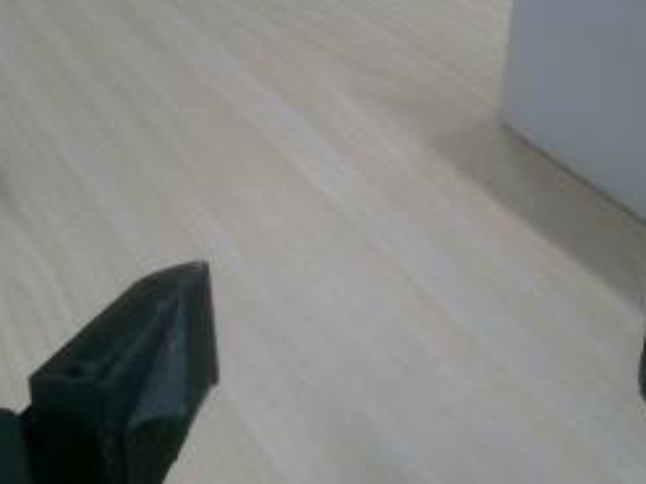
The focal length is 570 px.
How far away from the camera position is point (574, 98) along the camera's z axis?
216 millimetres

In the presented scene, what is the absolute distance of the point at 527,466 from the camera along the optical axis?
0.173 metres

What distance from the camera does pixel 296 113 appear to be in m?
0.285

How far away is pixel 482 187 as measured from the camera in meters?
0.244

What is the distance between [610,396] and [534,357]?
2.8 cm

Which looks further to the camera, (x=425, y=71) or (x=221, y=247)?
(x=425, y=71)

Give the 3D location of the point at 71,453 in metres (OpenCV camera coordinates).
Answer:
(-0.028, 0.024, 0.067)

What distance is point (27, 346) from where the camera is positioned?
0.221 meters

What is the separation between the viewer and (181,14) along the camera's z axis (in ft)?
1.149

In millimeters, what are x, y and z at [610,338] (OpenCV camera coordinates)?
(104, 35, 194)

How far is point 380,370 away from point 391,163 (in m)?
0.101

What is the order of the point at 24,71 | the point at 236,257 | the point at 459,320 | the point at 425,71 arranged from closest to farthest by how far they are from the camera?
1. the point at 459,320
2. the point at 236,257
3. the point at 425,71
4. the point at 24,71

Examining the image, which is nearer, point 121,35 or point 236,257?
point 236,257

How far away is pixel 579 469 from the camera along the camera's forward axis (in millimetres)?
170

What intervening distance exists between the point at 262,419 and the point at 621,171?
164 millimetres

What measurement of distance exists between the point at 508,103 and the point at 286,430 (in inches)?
6.68

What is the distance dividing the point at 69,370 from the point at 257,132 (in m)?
0.222

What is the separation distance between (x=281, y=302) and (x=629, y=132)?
14.5cm

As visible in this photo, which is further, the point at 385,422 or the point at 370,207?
the point at 370,207

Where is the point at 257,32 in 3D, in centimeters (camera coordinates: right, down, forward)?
(-3.6, -11.9, 33.1)

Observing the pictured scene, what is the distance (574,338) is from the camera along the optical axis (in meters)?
0.196

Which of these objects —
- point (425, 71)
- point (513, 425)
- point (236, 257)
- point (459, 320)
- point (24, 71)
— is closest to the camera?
point (513, 425)

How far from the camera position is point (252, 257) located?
234 millimetres
